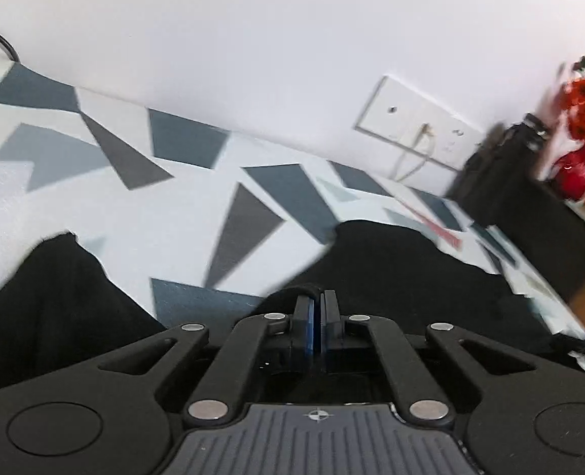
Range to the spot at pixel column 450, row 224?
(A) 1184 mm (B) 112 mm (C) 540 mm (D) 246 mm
C
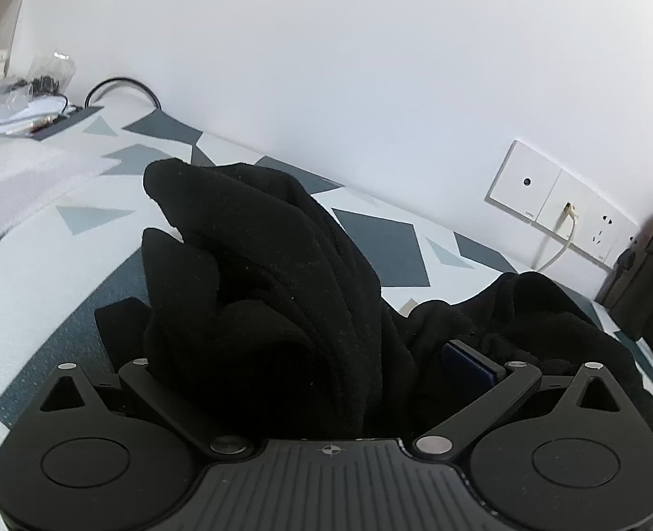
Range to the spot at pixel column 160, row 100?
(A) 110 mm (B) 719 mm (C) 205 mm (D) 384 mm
D
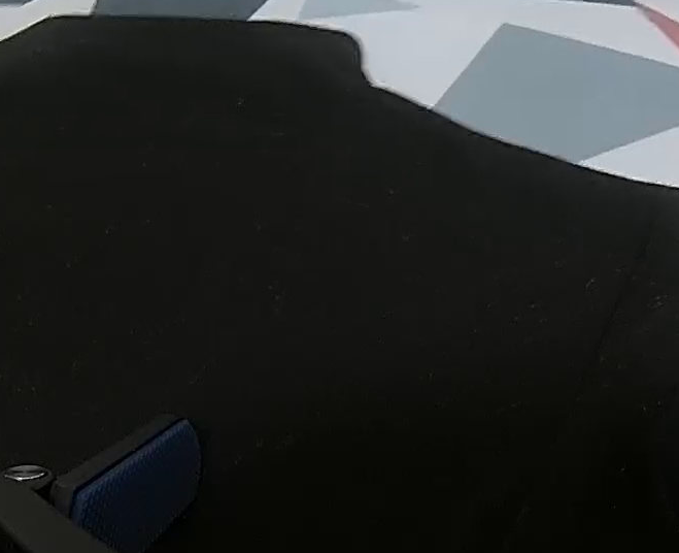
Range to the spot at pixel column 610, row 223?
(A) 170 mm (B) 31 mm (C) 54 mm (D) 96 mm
A
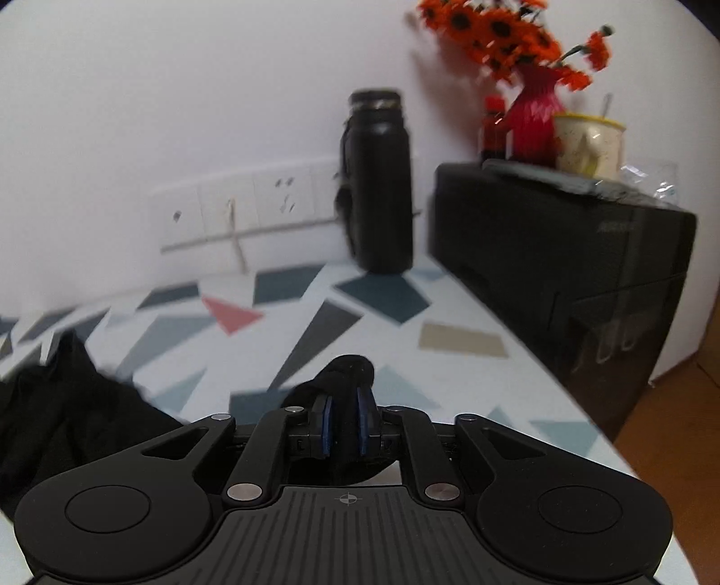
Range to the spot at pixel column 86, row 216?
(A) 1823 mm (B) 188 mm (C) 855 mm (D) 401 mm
D
